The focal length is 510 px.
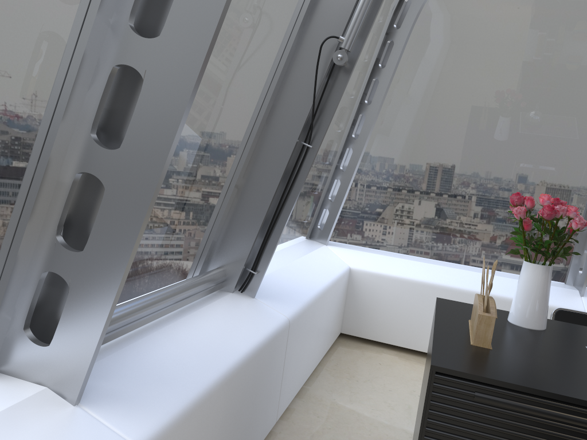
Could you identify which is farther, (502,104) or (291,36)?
(502,104)

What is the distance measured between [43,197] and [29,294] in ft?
0.93

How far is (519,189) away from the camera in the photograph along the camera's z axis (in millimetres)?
4124

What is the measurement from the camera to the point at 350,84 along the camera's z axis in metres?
3.76

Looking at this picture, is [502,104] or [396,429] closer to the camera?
[396,429]

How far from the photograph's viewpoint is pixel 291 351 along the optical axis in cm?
279

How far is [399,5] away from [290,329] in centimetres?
267

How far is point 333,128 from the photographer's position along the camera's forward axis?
12.8 ft

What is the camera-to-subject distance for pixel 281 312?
268 centimetres

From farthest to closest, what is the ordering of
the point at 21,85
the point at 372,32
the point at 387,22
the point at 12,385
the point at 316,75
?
the point at 387,22 > the point at 372,32 > the point at 316,75 > the point at 12,385 > the point at 21,85

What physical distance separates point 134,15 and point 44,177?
475 millimetres

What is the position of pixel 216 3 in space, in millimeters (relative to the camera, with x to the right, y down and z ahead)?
(-181, -509, 1196)

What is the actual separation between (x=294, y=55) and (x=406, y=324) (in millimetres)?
2556

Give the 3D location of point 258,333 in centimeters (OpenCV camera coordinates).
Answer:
(-16, 52, 233)

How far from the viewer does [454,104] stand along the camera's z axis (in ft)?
13.3

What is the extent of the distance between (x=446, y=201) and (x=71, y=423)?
3630mm

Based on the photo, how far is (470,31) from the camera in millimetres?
3848

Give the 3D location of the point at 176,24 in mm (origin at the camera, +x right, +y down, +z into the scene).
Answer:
(-282, -472, 1229)

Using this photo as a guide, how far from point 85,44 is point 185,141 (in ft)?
2.35

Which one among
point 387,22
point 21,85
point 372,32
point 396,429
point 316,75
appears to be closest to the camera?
point 21,85

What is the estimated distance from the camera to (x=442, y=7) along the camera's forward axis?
12.6ft

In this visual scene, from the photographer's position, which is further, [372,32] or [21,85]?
[372,32]

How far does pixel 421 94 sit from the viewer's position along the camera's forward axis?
4122 millimetres
